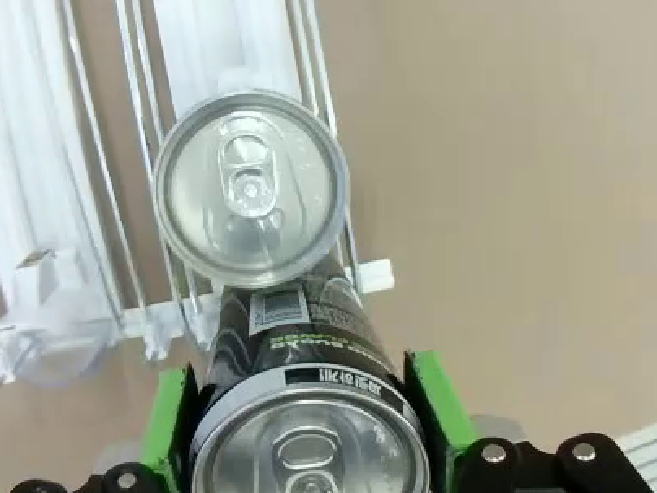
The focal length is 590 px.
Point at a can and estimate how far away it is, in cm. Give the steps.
Location: (306, 448)
Endpoints: (193, 459), (402, 393)
Apparent size = sqrt((402 - 193)^2 + (459 - 393)^2) = 219 px
Physical size ≈ 4.7 cm
Distance from the camera = focal length * physical size / apparent size = 590 * 4.7 / 219 = 12.7 cm
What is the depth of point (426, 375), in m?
0.133
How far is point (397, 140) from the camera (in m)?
0.311
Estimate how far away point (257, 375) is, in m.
0.127
